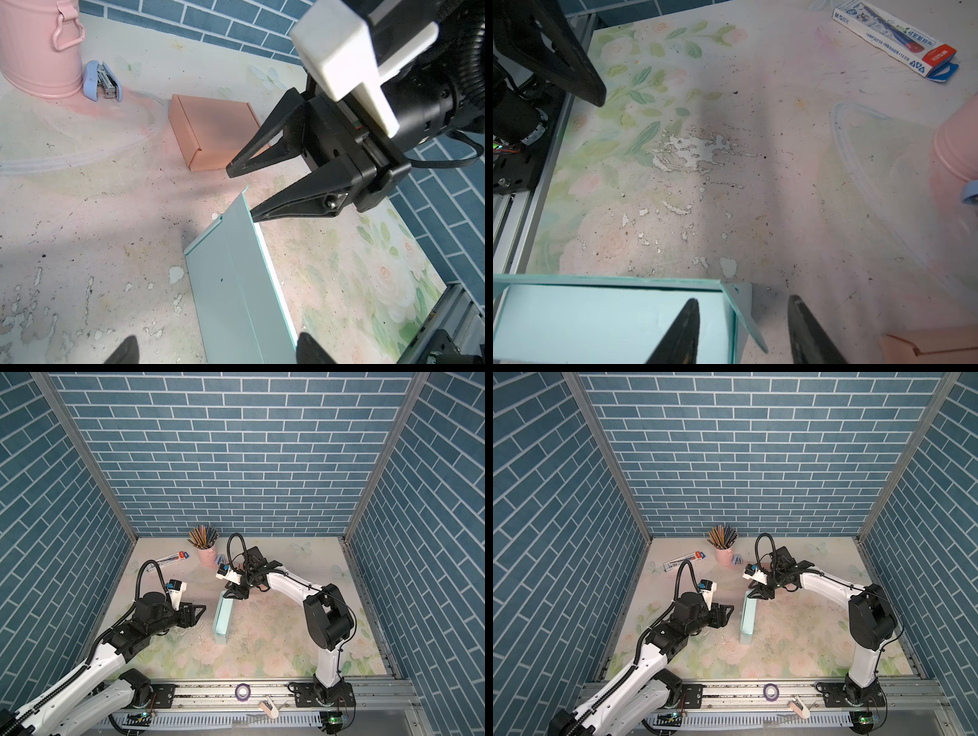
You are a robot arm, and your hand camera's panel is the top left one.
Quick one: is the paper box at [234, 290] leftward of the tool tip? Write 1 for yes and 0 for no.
0
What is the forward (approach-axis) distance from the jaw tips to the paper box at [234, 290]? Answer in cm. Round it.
9 cm
